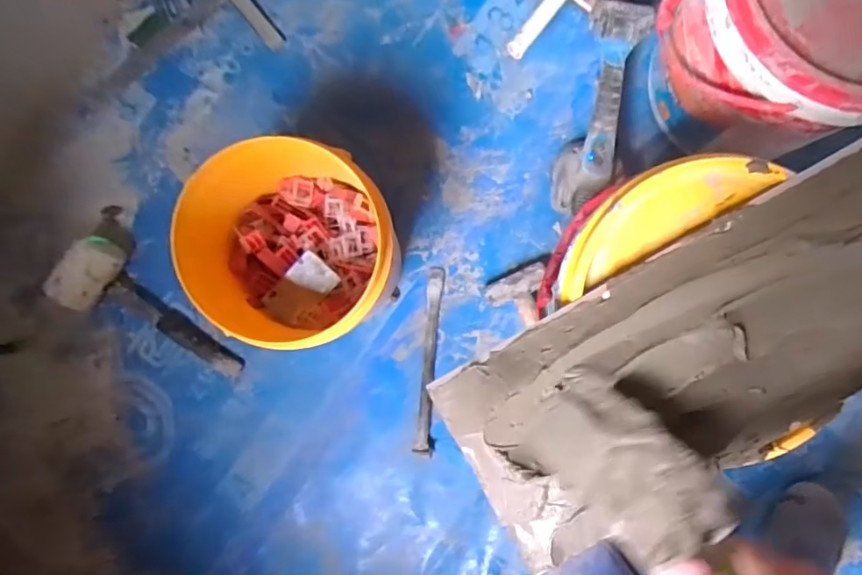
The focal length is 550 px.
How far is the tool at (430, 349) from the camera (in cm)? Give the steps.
Opposite edges: (436, 266), (422, 454)
Actual span across the line of sight: about 30.4 cm
Span in pixels = sqrt((436 - 422)^2 + (454 - 266)^2) = 189 px
Depth = focal length * actual span / span in pixels = 550 * 30.4 / 189 = 88.5 cm
